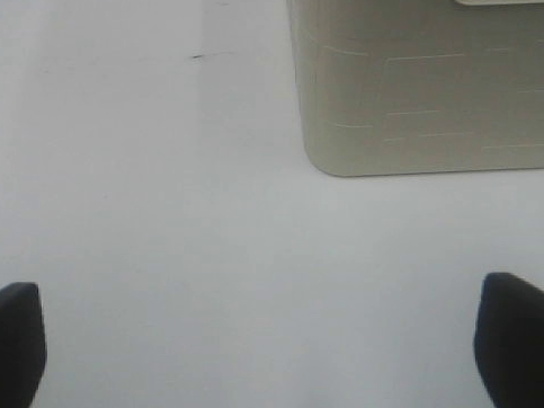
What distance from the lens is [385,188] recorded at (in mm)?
447

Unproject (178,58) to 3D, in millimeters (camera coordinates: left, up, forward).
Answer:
(92, 144, 546)

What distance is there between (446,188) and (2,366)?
1.287ft

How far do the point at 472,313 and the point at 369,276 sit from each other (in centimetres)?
6.9

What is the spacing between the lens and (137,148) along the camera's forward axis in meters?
0.476

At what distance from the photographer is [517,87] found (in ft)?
1.201

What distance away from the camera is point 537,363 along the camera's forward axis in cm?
10.2

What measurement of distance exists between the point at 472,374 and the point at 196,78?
341mm

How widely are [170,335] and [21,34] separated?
14.95 inches

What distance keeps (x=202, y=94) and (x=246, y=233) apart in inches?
6.32

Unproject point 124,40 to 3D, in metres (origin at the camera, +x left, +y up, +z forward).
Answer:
(0.151, 0.167, 0.565)

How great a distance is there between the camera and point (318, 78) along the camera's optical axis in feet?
1.213

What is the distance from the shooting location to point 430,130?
1.319ft

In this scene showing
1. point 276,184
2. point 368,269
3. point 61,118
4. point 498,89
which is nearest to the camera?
point 498,89

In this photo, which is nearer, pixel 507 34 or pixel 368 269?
pixel 507 34

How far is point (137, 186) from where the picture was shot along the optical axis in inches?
17.79

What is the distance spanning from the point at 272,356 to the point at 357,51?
19.9cm

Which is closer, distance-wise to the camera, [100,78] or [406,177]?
[406,177]

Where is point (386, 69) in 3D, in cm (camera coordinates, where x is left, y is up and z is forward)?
(-7.1, 8.3, 34.8)

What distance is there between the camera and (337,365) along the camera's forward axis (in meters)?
0.364

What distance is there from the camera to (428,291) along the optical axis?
394 mm

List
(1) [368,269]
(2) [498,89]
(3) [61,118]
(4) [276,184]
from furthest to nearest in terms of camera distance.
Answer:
1. (3) [61,118]
2. (4) [276,184]
3. (1) [368,269]
4. (2) [498,89]

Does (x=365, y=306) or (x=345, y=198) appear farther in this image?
(x=345, y=198)
